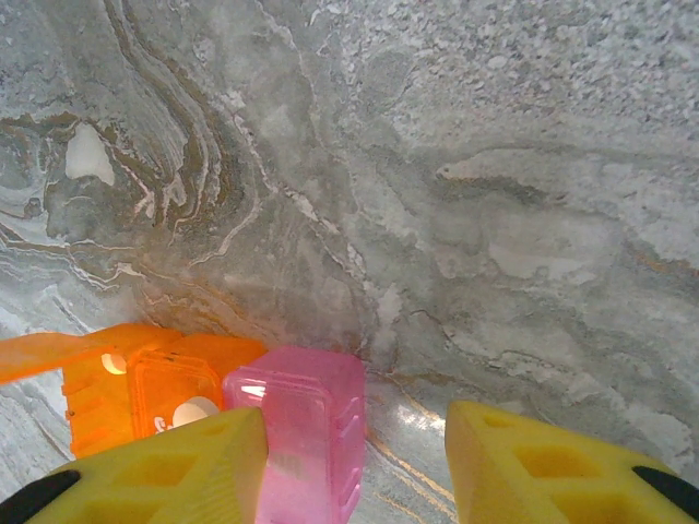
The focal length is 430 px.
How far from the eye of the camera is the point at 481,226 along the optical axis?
9.2cm

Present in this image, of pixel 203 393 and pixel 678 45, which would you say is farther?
pixel 203 393

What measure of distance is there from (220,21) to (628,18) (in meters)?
0.090

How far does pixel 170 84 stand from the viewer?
11.6 centimetres

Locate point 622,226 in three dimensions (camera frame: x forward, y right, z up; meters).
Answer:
(0.082, 0.052, 0.007)

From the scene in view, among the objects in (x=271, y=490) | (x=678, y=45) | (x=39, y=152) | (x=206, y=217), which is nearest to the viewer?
(x=678, y=45)

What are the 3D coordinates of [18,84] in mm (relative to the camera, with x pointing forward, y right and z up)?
(138, -109, 58)

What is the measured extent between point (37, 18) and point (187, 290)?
97 mm

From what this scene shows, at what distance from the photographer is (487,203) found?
90mm

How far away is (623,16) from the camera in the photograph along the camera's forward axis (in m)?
0.076

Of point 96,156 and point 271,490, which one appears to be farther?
point 96,156

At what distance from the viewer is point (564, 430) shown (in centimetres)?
7.5

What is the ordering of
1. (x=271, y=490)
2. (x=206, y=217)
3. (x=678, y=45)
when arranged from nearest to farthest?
(x=678, y=45) < (x=271, y=490) < (x=206, y=217)

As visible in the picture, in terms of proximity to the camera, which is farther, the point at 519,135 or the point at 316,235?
the point at 316,235

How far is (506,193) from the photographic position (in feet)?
0.291

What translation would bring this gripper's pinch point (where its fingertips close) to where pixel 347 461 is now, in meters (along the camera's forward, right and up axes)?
(0.005, -0.002, -0.011)

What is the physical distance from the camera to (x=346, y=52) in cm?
9.6

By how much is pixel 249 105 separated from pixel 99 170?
58 mm

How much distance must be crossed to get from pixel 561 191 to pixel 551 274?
17 mm

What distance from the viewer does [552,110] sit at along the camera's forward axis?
8.3 cm

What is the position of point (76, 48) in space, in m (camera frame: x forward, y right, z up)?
(0.126, -0.082, 0.064)

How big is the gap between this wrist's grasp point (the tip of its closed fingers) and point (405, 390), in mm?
17

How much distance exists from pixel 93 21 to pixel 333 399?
0.413ft

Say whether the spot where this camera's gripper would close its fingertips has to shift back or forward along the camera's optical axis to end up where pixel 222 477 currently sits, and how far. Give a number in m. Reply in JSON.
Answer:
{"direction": "back", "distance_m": 0.027}

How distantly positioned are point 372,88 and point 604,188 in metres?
0.052

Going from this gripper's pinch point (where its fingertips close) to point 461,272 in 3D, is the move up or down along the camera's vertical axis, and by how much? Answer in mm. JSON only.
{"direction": "up", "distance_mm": 33}

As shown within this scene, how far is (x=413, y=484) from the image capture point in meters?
0.108
